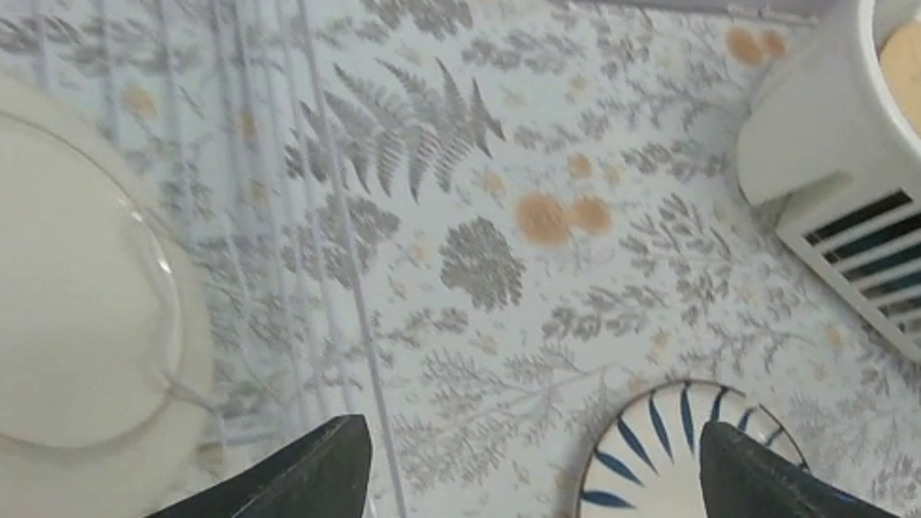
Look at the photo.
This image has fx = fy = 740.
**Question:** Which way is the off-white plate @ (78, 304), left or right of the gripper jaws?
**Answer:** Left.

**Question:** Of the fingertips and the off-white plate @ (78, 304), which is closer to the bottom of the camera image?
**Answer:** The fingertips.

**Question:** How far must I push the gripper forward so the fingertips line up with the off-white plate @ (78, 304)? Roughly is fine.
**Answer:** Approx. 10 cm.

